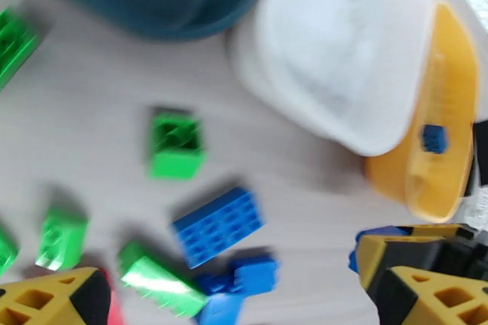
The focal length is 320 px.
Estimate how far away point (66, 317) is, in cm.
6.5
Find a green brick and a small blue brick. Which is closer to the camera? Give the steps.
Green brick: pixel (144, 274), depth ≈ 18.6 cm
Small blue brick: pixel (216, 227), depth ≈ 22.0 cm
Compare the depths: 18.6 < 22.0
Answer: green brick
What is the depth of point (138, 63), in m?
0.204
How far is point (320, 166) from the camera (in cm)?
28.7
